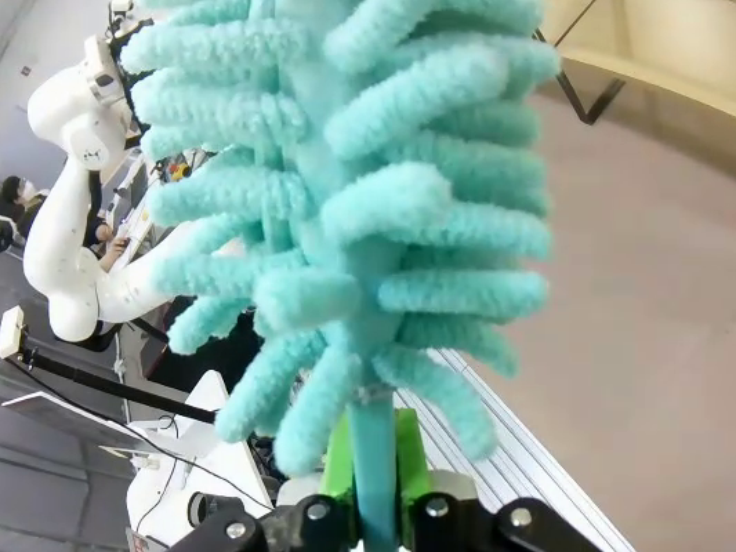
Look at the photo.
(1) Need depth of point (72, 280) from the camera. (in cm) Leave out the unit.
Solution: 88.8
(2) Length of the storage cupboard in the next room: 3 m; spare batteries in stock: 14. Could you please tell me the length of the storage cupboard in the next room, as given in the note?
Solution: The storage cupboard is given as 3 m long.
(3) The spot near (702, 48) and point (73, 137): distance? (in cm) Leave out the unit.
Solution: 89.0
(4) Nearer to camera: the spot near (702, 48), or point (113, 467)?
Solution: spot near (702, 48)
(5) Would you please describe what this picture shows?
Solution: A gripper holds up a fluffy duster in a workspace, with a robot arm, a white table and a person in the background on the left.
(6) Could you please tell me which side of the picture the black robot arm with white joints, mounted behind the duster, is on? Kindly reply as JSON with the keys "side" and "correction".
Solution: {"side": "left", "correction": "The robot arm is mostly white, not black."}
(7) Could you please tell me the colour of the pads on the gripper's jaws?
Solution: Bright green
(8) How far away does point (246, 486) sit from the point where this was shot? (in cm) Leave out the unit.
Solution: 99.9
